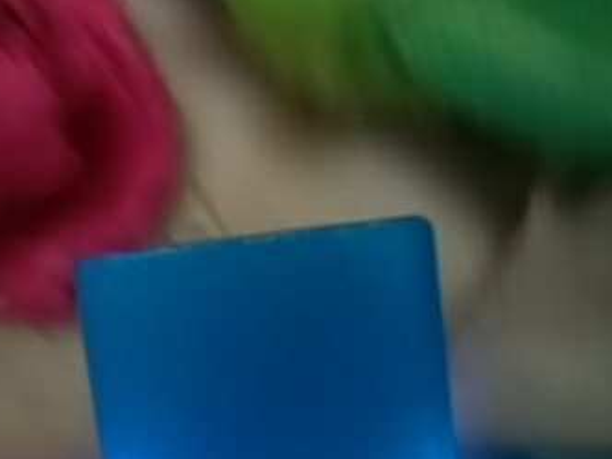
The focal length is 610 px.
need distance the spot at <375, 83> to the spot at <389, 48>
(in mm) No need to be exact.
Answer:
5
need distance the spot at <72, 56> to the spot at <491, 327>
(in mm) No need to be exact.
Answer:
63
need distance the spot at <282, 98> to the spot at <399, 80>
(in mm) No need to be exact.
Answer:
29
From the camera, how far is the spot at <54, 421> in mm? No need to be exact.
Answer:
93
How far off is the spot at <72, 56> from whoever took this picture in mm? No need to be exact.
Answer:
68
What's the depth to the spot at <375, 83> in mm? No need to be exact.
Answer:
67
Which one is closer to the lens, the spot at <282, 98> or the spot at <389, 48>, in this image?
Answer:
spot at <389, 48>
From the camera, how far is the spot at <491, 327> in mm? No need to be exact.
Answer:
83
